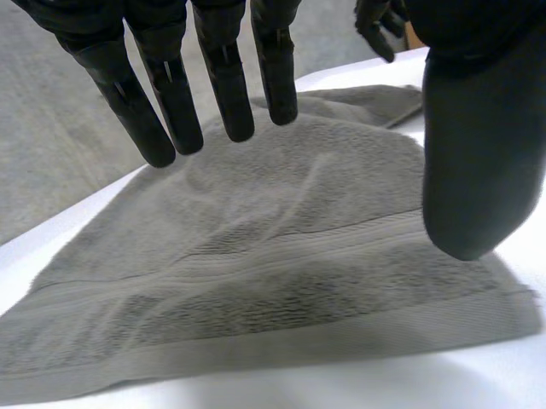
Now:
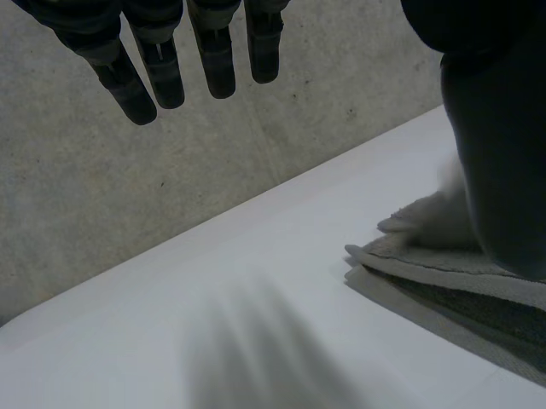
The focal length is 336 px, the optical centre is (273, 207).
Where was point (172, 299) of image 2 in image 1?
out of view
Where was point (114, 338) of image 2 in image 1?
out of view
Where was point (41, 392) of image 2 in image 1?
out of view
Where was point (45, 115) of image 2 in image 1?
out of view
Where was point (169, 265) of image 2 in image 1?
out of view
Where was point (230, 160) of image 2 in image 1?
[33, 170]
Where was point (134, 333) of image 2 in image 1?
out of view
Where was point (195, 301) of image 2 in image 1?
out of view
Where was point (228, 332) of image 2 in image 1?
out of view
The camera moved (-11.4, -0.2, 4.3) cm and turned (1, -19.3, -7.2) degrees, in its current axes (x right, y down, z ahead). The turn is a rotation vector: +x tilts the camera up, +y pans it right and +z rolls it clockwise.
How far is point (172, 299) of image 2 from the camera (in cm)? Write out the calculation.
In image 1: out of view, so can't triangulate
Depth by eye ≈ 38.3 cm
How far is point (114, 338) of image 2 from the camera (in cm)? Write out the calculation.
In image 1: out of view, so can't triangulate
Depth by eye ≈ 34.9 cm
